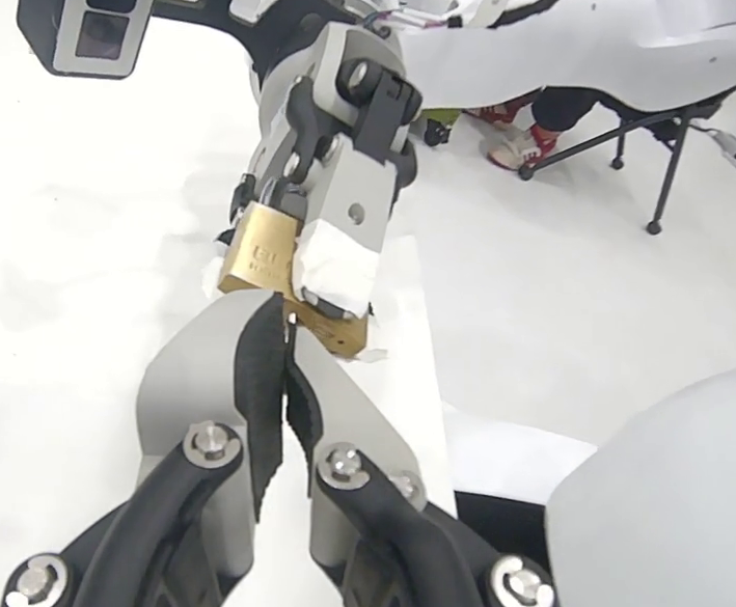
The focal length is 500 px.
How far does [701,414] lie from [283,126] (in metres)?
0.292

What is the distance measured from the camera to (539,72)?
14.16 inches

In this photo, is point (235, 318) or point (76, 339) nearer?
point (235, 318)

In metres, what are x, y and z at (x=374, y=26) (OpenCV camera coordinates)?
(0.003, -0.119, 0.221)

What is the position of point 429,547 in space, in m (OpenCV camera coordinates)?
(0.009, 0.036, 0.074)

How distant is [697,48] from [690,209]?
2.753 meters

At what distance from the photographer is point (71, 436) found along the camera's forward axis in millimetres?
230

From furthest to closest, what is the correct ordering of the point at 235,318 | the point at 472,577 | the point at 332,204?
the point at 332,204
the point at 235,318
the point at 472,577

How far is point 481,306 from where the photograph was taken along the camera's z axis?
1.509 metres

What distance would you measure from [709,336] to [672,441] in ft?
6.541

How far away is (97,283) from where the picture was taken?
29.3cm

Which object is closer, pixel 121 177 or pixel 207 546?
pixel 207 546

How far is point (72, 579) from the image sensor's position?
6.3 centimetres

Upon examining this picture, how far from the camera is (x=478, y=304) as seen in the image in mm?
1510

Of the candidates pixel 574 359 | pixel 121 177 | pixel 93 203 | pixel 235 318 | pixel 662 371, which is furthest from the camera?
pixel 662 371

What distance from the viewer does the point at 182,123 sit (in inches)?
17.08

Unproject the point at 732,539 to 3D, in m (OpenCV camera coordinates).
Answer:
(0.188, 0.121, 0.266)

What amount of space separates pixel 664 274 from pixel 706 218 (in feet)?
2.915

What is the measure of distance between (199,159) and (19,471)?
0.290m

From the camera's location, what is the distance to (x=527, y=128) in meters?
2.389

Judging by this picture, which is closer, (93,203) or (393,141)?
(393,141)

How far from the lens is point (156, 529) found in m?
0.068

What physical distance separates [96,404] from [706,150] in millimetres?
4204
